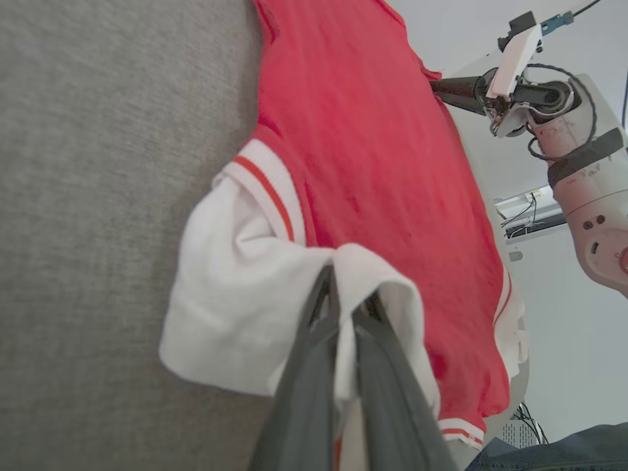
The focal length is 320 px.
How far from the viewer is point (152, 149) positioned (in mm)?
102

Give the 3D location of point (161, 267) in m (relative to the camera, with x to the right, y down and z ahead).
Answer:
(-0.044, 0.010, 0.099)

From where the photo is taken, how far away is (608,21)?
0.559m

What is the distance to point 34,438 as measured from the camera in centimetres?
7.6

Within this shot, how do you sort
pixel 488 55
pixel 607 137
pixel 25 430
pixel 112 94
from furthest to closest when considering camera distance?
pixel 488 55 > pixel 607 137 > pixel 112 94 > pixel 25 430

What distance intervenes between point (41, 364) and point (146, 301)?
0.026 metres

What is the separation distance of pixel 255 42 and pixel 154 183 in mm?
84

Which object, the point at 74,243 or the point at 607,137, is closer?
the point at 74,243

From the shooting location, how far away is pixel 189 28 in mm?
119

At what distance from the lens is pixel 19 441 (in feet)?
0.244

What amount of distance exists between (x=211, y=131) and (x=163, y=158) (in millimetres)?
21

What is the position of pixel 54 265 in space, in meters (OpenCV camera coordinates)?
(-0.063, 0.007, 0.082)

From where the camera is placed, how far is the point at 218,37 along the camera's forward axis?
0.128m

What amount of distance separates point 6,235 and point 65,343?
1.12 inches

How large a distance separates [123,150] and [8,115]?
0.026m

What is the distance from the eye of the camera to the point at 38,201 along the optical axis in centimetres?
8.2

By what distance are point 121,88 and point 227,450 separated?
0.117 m

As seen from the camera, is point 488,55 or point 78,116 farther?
point 488,55

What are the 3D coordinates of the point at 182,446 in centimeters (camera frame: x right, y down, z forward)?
(-3.8, 6.2, 9.8)

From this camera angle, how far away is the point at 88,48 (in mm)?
95

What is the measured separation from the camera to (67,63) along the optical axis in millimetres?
91

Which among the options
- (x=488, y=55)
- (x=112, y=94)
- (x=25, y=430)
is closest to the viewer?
(x=25, y=430)
